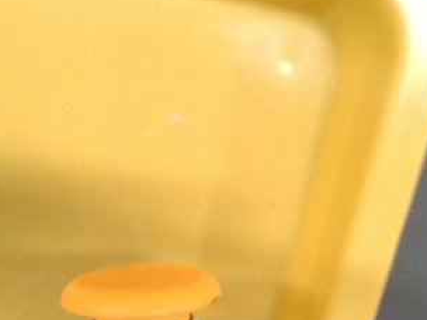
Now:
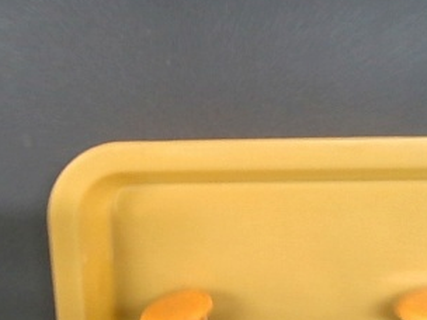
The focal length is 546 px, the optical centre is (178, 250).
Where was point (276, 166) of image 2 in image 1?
out of view
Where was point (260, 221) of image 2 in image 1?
out of view
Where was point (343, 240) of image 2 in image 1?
[42, 70]
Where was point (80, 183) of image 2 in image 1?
out of view
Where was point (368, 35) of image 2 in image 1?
out of view
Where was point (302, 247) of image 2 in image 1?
out of view
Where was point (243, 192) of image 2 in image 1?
out of view
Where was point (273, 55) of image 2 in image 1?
out of view
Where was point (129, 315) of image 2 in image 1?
out of view
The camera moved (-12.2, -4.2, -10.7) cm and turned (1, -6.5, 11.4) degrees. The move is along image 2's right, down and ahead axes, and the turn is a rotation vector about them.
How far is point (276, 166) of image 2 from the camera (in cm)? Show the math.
Match in image 1: out of view, so can't triangulate
Depth by eye ≈ 25.8 cm
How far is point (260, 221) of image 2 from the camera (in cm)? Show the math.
Match in image 1: out of view, so can't triangulate
Depth by eye ≈ 28.9 cm
